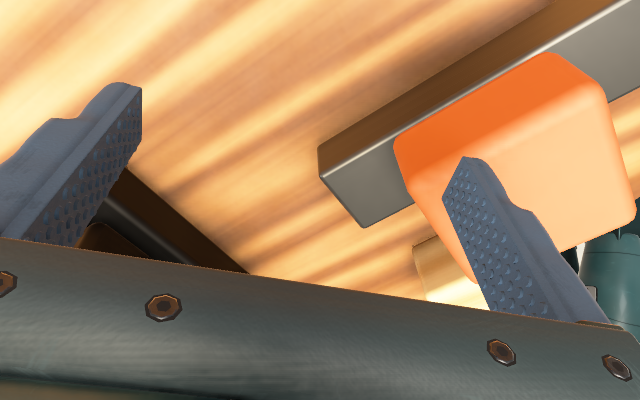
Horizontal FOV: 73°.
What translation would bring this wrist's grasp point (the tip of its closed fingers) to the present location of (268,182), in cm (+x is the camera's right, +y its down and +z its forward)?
(-3.5, 0.5, 17.8)

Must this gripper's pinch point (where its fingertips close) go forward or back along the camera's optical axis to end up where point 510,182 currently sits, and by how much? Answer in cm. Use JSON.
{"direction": "forward", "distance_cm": 4.4}

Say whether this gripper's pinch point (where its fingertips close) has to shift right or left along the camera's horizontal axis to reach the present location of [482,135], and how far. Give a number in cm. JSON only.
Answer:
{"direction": "right", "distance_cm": 7.6}

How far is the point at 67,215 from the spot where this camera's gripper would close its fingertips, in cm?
7.8

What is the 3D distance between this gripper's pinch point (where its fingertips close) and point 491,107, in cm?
9.9

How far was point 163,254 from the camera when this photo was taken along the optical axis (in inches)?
12.45

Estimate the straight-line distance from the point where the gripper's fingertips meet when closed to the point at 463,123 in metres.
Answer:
0.090

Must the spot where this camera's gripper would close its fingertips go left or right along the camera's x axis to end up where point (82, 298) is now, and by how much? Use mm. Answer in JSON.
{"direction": "left", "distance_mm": 26}

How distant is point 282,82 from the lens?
0.282 m

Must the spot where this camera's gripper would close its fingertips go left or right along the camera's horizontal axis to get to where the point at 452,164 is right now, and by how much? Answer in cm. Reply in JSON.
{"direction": "right", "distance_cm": 6.4}

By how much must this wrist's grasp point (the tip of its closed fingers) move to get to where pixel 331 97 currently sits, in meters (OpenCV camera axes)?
(0.013, -0.051, 0.138)

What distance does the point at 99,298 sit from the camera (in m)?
0.057

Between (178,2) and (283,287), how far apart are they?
23.7cm

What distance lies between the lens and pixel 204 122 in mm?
297

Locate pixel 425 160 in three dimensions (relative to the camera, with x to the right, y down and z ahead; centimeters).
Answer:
(4.9, -1.8, 20.0)

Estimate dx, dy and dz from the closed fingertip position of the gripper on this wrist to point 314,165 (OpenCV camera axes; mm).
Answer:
(1, -7, 170)

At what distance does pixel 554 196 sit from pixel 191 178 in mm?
241

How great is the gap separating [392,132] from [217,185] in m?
0.142

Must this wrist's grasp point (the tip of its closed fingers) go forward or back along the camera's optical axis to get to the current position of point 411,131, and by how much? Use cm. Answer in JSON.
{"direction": "forward", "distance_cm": 7.1}

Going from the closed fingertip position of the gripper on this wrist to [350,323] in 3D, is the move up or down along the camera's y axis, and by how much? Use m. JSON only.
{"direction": "down", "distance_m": 0.037}
